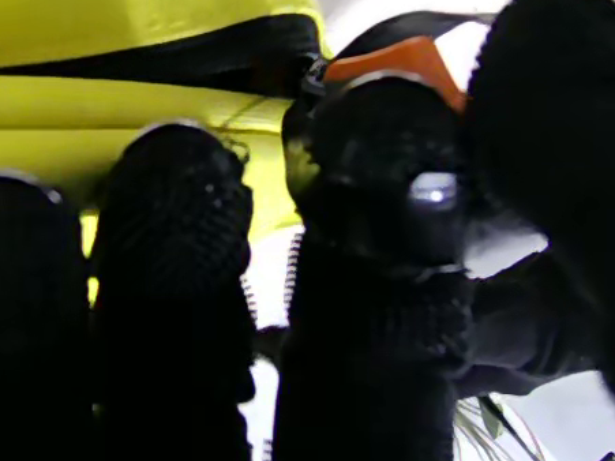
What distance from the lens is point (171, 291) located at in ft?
0.292

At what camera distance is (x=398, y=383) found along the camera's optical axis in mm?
100

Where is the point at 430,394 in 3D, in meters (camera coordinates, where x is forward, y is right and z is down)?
(0.103, 0.015, 0.021)

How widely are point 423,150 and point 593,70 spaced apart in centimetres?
1.9

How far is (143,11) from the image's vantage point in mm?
145

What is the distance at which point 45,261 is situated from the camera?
0.258 ft

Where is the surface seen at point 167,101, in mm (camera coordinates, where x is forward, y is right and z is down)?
(146, -29, -26)

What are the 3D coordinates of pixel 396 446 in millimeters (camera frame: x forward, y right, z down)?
(100, 10, 26)

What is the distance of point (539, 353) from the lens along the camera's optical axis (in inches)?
10.04

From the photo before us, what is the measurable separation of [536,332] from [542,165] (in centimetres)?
18.6

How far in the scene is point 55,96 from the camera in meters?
0.127

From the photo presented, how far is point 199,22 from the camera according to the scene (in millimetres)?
156

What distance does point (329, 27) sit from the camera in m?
0.305

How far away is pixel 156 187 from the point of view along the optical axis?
8.8cm
